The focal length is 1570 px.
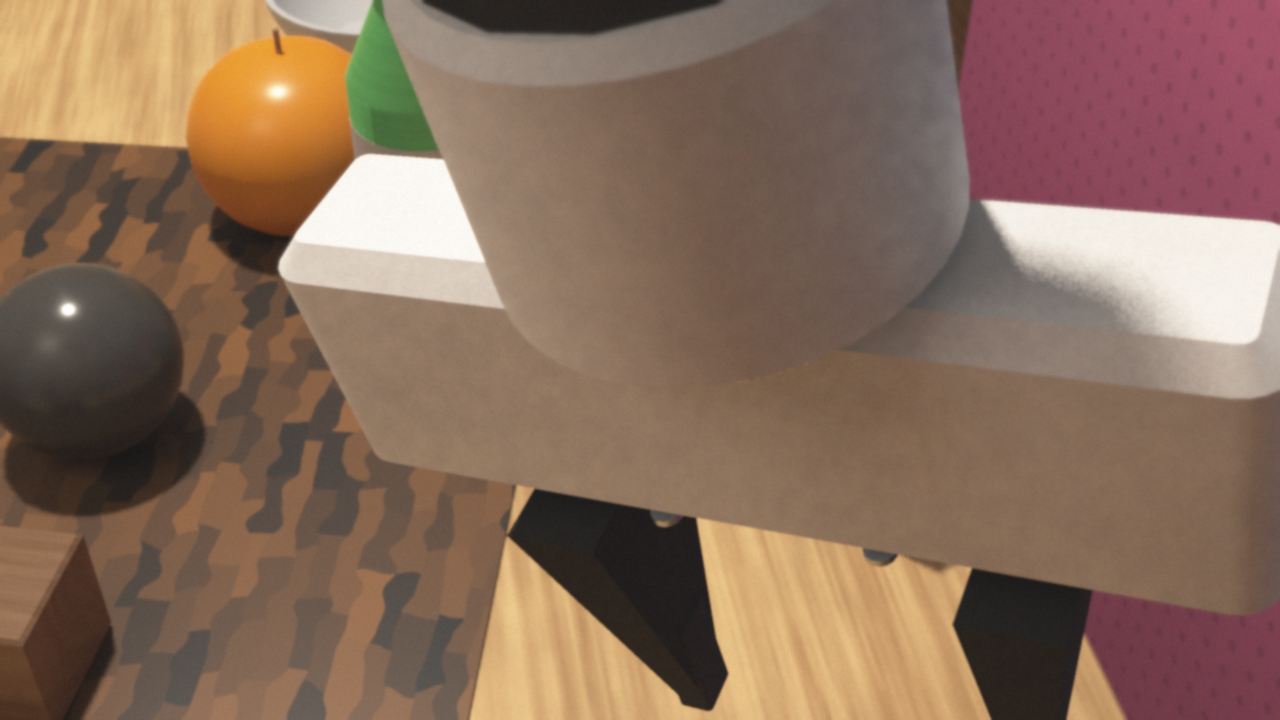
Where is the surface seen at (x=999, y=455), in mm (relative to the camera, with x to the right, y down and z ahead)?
(44, 12, 193)

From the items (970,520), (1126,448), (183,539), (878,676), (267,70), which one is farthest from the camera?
(267,70)

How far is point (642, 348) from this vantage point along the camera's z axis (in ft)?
0.589

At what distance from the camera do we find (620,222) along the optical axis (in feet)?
0.545

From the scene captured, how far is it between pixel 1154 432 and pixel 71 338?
404mm

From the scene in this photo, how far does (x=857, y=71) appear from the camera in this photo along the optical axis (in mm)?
161

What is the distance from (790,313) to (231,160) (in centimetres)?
46.4

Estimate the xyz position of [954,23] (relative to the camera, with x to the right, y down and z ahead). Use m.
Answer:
(0.449, -0.481, 2.243)

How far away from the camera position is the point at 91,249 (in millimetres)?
638

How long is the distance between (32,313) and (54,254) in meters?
0.139

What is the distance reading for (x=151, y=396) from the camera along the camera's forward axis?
1.709ft

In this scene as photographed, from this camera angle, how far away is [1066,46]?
0.833 m

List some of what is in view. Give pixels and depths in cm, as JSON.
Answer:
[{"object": "ball", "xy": [86, 361], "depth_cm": 50.4}]

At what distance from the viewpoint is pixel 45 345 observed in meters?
0.502

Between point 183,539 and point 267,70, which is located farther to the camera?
point 267,70

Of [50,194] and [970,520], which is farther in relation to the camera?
[50,194]

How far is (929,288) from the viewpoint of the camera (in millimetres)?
189

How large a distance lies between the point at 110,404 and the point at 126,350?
0.018 m
